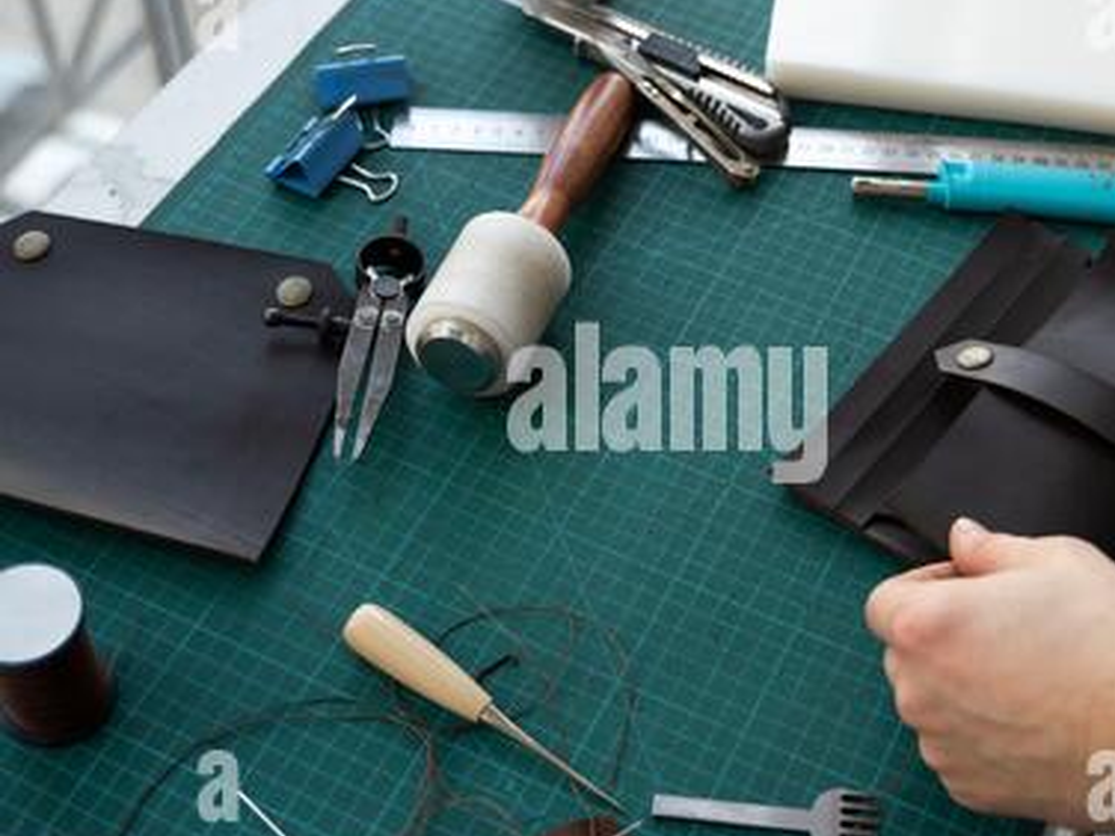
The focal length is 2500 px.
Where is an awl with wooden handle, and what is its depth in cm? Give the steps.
Pixel: (443, 683)
Endpoints: (348, 618), (624, 810)
Size in the image = √((624 − 348)² + (810 − 618)²) = 336 px
Real size ≈ 11.2 cm
Distance from the camera = focal length × real size / size in the image = 2500 × 11.2 / 336 = 83.3 cm
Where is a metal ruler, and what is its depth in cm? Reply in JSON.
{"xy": [799, 158], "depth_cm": 97.9}
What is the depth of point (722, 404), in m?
0.911
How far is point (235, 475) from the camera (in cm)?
87.1
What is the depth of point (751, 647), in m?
0.854
